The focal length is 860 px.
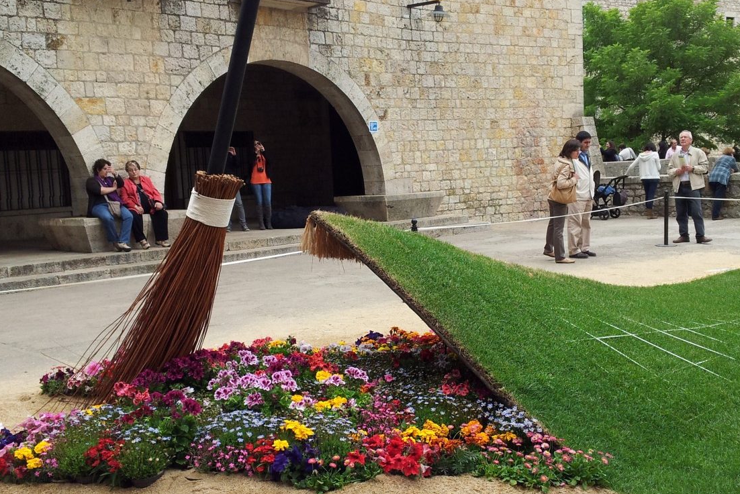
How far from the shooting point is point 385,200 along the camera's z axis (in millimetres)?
14842

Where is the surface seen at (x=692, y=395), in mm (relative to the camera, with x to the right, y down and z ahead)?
(1571, 724, 4140)

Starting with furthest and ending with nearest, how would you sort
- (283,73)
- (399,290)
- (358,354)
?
(283,73) → (358,354) → (399,290)

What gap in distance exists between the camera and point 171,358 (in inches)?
180

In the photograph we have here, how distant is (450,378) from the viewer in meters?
4.66

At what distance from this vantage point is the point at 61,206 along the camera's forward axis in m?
14.8

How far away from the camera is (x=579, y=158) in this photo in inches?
425

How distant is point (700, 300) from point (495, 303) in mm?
2654

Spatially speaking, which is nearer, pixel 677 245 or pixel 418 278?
pixel 418 278

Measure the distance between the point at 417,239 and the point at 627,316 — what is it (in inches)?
55.4

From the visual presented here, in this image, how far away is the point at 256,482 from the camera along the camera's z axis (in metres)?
3.50

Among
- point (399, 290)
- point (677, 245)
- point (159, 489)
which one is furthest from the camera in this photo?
point (677, 245)

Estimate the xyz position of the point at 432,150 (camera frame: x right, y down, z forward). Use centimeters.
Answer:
(117, -179, 1596)

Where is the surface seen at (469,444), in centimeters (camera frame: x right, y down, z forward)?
(44, 88, 381)

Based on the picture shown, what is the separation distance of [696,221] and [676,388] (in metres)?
7.90

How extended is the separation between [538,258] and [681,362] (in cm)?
630

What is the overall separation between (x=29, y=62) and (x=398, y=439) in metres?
9.13

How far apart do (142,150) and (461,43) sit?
682 cm

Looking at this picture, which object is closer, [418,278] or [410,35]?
[418,278]

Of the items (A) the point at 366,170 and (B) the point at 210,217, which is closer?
(B) the point at 210,217

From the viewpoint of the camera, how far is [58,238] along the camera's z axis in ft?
38.9

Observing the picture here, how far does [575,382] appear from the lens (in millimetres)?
4137

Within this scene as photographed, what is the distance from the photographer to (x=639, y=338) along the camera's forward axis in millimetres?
4777
